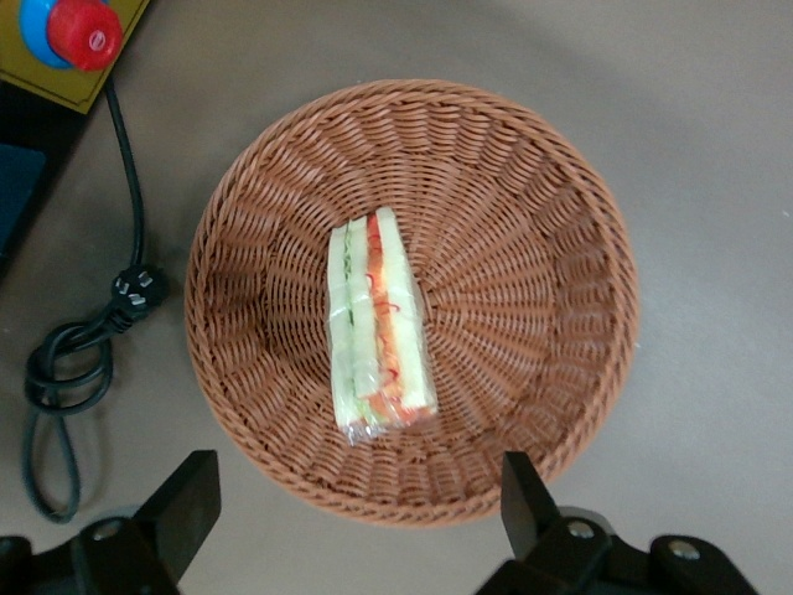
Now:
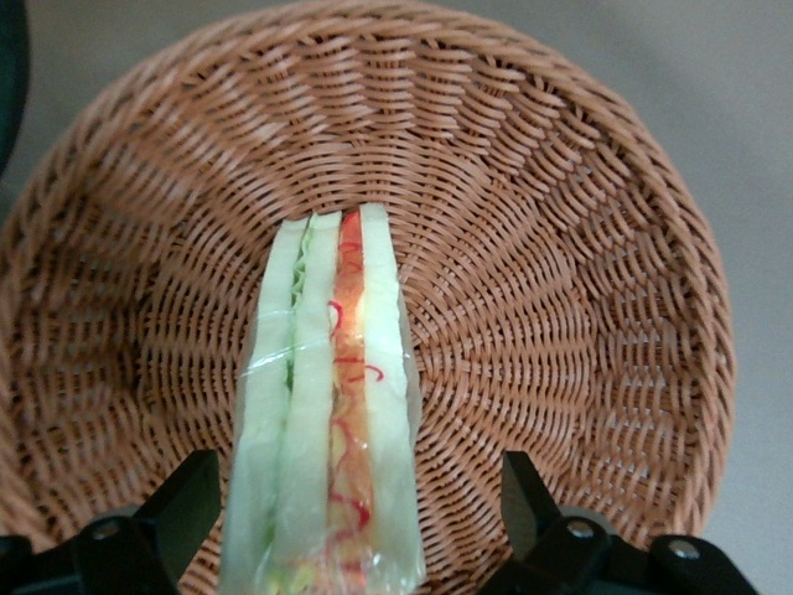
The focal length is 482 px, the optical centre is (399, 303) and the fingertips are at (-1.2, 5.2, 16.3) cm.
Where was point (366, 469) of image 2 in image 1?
[394, 352]
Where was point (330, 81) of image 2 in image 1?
[342, 137]
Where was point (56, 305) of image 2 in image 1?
[219, 305]
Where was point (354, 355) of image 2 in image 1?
[383, 300]
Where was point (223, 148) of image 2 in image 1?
[288, 191]
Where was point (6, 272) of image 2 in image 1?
[195, 291]
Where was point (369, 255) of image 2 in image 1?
[385, 242]
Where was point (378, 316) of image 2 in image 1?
[393, 277]
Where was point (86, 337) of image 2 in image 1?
[237, 320]
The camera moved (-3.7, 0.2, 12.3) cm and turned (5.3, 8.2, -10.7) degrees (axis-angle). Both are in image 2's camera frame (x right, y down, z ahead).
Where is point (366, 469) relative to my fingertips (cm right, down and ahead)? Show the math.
Same point in image 1: (394, 352)
Lens distortion: small
Without the rotation = (394, 352) rotated by (-5.3, -8.2, 10.7) degrees = (311, 390)
Shift in y = 390 - 469 = -79 px
Pixels from centre = 390 - 303 = 87 px
Depth = (focal length * move down - pixels from centre * move ahead) / shift = (482 * 0.2 - 87 * 12.3) / (-79) = (96.4 - 1070.1) / (-79) = -973.7 / (-79) = 12.3 cm
Right of the camera = (x - centre x) * depth / focal length = (366 - 399) * 12.3 / 482 = -0.8 cm
Down from the camera = (y - centre y) * depth / focal length = (469 - 303) * 12.3 / 482 = 4.2 cm
Offset = (right, down, depth) - fingertips = (-0.8, 4.2, 12.3) - (-1.2, 5.2, 16.3) = (0.4, -1.0, -4.0) cm
Between the fingers? maybe
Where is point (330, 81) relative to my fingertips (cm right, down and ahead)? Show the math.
Same point in image 1: (342, 137)
Lens distortion: small
Without the rotation = (342, 137) rotated by (-5.3, -8.2, 10.7) degrees = (301, 168)
Shift in y = 168 - 81 = 87 px
Pixels from centre = 168 - 303 = -135 px
Depth = (focal length * move down - pixels from centre * move ahead) / shift = (482 * 0.2 - (-135) * 12.3) / 87 = (96.4 - (-1660.5)) / 87 = 1756.9 / 87 = 20.2 cm
Right of the camera = (x - centre x) * depth / focal length = (330 - 399) * 20.2 / 482 = -2.9 cm
Down from the camera = (y - centre y) * depth / focal length = (81 - 303) * 20.2 / 482 = -9.3 cm
Offset = (right, down, depth) - fingertips = (-2.9, -9.3, 20.2) - (-1.2, 5.2, 16.3) = (-1.7, -14.5, 3.9) cm
Between the fingers? no
